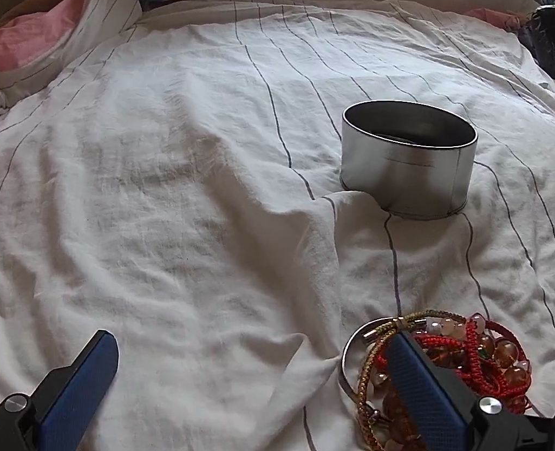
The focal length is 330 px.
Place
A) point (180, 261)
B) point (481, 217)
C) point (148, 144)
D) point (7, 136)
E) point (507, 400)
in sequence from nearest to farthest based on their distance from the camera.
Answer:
1. point (507, 400)
2. point (180, 261)
3. point (481, 217)
4. point (148, 144)
5. point (7, 136)

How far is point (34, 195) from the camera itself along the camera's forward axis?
18.6 centimetres

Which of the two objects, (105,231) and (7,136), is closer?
(105,231)

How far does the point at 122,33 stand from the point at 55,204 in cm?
60.5

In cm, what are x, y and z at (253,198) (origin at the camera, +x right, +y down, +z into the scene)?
(-1.2, -1.3, 16.8)

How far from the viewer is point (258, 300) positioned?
143mm

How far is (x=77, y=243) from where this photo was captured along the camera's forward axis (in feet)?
0.51

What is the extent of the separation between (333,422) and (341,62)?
49.1 cm

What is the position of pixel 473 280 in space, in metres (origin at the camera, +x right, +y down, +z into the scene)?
(0.111, 0.029, 0.163)

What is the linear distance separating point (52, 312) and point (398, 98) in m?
0.37

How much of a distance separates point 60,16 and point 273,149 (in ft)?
1.73

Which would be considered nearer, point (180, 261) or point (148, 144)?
point (180, 261)

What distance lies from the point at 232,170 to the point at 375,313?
10.7 centimetres

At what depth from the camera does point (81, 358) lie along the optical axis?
8.3 cm

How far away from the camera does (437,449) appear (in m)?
0.07

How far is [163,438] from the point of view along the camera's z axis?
87 millimetres

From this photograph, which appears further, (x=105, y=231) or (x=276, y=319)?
(x=105, y=231)

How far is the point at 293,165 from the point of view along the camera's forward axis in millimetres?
237

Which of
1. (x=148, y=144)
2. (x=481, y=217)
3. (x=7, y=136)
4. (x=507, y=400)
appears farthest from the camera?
(x=7, y=136)

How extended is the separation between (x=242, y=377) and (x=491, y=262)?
0.524 feet

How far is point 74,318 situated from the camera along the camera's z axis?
4.80 inches

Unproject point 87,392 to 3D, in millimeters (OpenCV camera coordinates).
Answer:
(-56, 50, 79)

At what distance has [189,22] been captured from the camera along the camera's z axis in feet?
2.14
